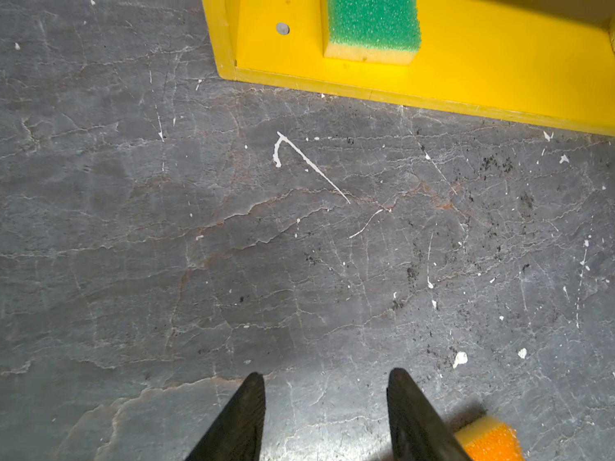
1. The orange sponge at pixel 488,437 is how far from the camera?
16.8 centimetres
2. My fingers vs the orange sponge at pixel 488,437: how far apart, left to right?
Right: 9.9 centimetres
3. Along the hand's up/down axis, how far is the orange sponge at pixel 488,437 from the gripper's pointing line?
Down: 9.1 centimetres
